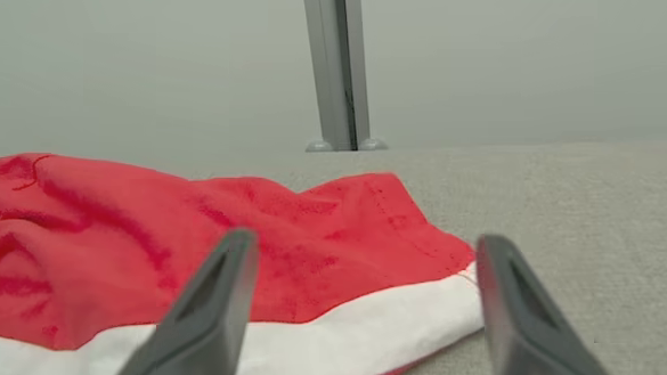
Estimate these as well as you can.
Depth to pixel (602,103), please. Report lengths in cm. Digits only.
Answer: 65.5
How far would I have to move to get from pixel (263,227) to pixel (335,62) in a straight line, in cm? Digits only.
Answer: 46.5
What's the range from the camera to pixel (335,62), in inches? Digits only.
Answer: 27.2
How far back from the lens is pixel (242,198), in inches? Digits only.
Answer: 11.5
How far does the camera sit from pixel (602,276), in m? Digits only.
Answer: 0.257
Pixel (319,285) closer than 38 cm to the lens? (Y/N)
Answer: Y
